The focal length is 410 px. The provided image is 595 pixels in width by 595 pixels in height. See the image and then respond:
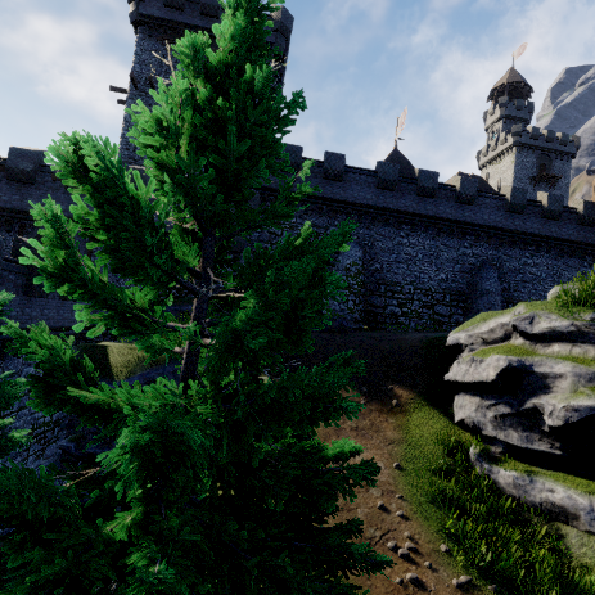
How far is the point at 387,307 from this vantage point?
95.5ft

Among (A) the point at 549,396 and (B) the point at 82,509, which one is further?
(A) the point at 549,396

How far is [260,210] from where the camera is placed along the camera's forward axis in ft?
17.2

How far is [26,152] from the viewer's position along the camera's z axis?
2326cm

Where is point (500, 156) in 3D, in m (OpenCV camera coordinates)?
(33.69, -23.35, 66.83)

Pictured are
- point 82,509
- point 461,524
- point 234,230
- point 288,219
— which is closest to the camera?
point 82,509

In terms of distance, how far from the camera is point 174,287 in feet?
81.2

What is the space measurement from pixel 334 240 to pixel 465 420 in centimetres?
1114

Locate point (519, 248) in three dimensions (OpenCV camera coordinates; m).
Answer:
(16.90, -3.69, 30.57)

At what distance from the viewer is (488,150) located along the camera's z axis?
229ft

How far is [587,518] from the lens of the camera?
10.1 metres

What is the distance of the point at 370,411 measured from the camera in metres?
16.0

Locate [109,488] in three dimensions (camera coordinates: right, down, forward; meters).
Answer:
(-1.80, 1.84, 4.02)

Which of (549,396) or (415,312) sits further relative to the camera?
(415,312)

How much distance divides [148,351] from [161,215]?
190 centimetres

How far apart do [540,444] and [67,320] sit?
67.4 ft

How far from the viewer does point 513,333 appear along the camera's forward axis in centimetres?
1306

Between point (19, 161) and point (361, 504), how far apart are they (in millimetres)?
24653

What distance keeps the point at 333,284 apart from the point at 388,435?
12.5 meters

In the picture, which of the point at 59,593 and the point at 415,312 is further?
the point at 415,312

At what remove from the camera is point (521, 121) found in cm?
7255

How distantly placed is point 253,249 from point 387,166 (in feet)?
36.2

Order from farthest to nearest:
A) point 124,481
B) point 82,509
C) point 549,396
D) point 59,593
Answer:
point 549,396, point 82,509, point 124,481, point 59,593
